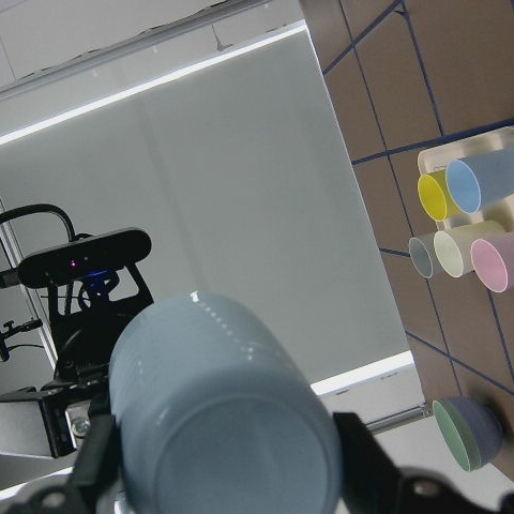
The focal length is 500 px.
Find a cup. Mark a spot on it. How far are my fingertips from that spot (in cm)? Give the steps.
Where the fingertips would meet: pixel (225, 436), depth ~ 16.0 cm
Cup: pixel (480, 179), depth ~ 62.7 cm
Ahead = object depth - fingertip depth = 62.7 - 16.0 = 46.7 cm
Right of the fingertips ~ 35.6 cm
Down from the fingertips ~ -15.6 cm
Distance = sqrt(ahead**2 + right**2 + down**2) = sqrt(46.7**2 + 35.6**2 + (-15.6)**2) = 60.8 cm
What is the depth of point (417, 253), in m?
0.888
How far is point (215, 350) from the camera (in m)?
0.146
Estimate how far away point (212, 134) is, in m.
2.364
